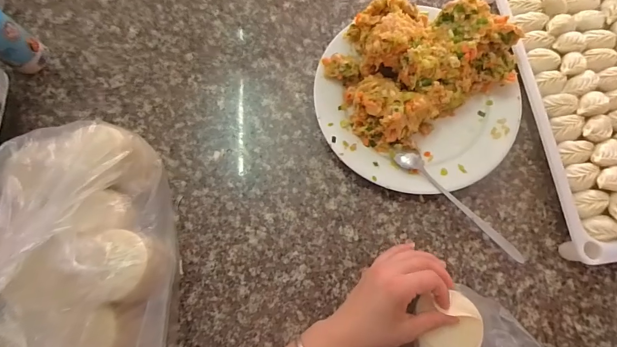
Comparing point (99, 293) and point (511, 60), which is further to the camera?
point (511, 60)

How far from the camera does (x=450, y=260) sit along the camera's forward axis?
1.321ft

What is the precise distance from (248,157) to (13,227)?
0.227m

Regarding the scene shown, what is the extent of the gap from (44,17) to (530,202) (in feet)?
2.246

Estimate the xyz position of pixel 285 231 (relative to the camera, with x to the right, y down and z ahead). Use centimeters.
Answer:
(-2.5, 6.9, 42.3)

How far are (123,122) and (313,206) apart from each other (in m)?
0.266

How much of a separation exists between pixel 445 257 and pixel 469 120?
171mm

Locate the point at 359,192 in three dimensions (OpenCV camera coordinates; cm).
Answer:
(6.3, 2.3, 42.9)

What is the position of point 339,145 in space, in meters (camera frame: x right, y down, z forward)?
(0.037, -0.033, 0.421)

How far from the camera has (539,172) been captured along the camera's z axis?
0.420m

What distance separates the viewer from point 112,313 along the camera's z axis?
335 millimetres

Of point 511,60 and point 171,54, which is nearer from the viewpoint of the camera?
point 511,60

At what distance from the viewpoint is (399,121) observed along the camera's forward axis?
38.7cm

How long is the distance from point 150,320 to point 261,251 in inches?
5.01

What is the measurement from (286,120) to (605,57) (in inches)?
15.73

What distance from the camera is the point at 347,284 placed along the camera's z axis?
1.329 ft

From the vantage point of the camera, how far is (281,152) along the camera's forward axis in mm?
449

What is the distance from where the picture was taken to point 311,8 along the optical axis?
0.499 meters

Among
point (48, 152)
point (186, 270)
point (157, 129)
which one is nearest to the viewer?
point (48, 152)

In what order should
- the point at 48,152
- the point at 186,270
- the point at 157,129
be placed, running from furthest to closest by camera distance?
the point at 157,129, the point at 186,270, the point at 48,152

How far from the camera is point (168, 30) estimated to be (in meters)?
0.503

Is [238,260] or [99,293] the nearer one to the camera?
[99,293]

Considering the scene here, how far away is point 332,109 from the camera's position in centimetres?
43.7
